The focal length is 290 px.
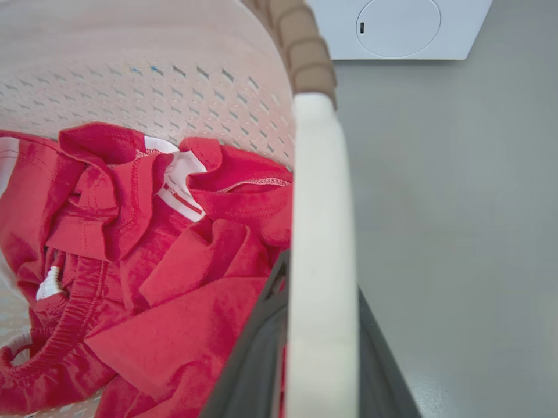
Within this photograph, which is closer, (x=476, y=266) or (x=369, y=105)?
(x=476, y=266)

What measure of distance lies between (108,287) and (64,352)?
0.05 m

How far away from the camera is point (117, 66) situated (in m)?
0.15

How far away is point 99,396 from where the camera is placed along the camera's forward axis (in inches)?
7.05

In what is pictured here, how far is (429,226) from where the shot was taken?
160 mm

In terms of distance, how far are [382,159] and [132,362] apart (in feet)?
0.61

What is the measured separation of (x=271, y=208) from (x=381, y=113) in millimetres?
93

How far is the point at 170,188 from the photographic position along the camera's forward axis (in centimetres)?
18.9

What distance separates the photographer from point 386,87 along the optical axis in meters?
0.18

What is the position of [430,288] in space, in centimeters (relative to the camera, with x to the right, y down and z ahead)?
(8.6, 4.6, 15.3)

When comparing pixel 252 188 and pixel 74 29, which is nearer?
pixel 74 29

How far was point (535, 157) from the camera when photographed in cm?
14.0

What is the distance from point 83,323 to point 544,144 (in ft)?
0.94

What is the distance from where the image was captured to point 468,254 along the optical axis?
0.483ft

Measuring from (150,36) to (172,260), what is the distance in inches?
4.28

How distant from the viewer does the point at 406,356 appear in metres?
0.15

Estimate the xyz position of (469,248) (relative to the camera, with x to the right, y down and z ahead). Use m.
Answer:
(0.105, 0.021, 0.148)

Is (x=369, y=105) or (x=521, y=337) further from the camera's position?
(x=369, y=105)

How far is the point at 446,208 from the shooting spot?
0.16 meters

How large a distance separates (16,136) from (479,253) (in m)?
0.28

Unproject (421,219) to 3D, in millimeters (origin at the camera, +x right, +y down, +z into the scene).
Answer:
(84, 6, 163)
